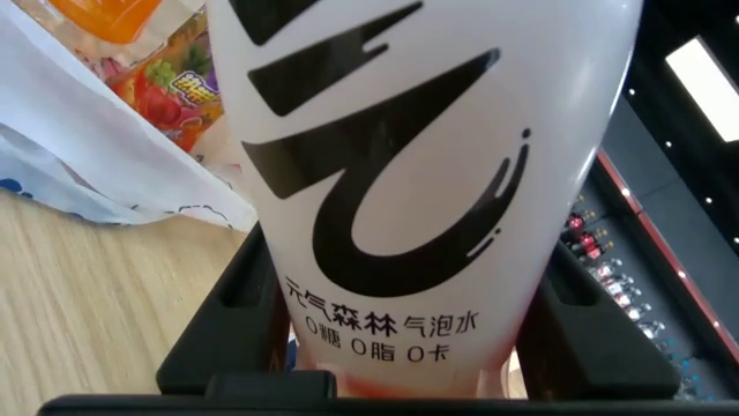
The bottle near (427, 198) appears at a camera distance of 5.5 centimetres.
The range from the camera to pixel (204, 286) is 25.0 centimetres.
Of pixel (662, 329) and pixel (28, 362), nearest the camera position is pixel (28, 362).
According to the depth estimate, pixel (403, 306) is 6.7 centimetres from the camera.
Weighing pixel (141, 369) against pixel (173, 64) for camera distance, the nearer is pixel (141, 369).
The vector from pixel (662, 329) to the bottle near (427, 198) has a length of 226.9 centimetres.
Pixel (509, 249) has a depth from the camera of 6.3 centimetres.
